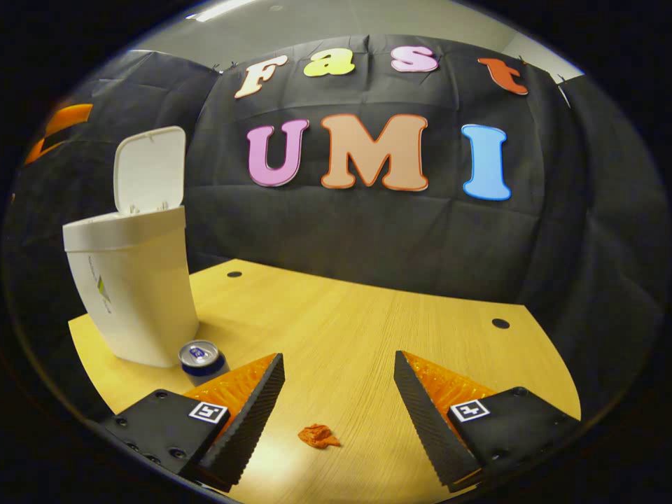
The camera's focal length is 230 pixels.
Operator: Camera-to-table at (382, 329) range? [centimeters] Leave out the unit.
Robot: 44.1
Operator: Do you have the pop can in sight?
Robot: Yes.
